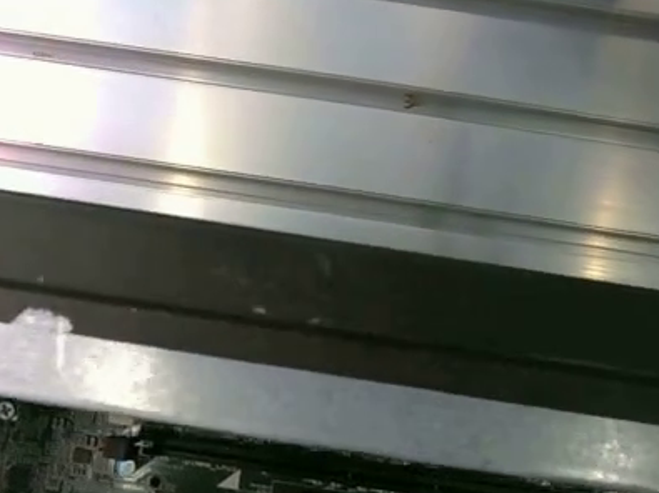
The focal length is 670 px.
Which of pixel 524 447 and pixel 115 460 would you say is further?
pixel 115 460

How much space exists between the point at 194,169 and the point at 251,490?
11.4 centimetres

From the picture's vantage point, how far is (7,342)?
60mm

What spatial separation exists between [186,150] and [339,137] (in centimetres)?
5.6

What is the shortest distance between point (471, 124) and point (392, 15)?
4.8 centimetres

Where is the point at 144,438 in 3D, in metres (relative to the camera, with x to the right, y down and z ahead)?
(-0.055, 0.057, 0.194)

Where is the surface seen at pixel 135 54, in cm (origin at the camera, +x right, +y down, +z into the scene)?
(-7.0, -6.9, 24.3)

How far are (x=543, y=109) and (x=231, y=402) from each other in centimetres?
21.0

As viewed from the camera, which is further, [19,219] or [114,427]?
[114,427]

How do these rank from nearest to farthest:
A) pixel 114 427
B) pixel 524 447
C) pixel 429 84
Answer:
pixel 524 447 → pixel 114 427 → pixel 429 84

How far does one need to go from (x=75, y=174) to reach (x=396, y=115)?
0.389 feet

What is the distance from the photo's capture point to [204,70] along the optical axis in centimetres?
24.3

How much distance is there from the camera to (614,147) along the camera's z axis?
0.24m

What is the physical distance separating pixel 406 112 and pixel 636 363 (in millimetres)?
196

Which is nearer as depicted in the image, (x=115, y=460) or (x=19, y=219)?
(x=19, y=219)

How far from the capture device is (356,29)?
0.796 ft

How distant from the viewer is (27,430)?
0.20 meters

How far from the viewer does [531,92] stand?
0.24 meters

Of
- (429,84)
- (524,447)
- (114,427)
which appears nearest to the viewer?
(524,447)

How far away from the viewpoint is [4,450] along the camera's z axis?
0.20 metres

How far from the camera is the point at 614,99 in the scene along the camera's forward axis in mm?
240

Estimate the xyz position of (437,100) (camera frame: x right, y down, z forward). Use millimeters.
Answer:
(39, -53, 244)

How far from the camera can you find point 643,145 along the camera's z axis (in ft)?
0.79
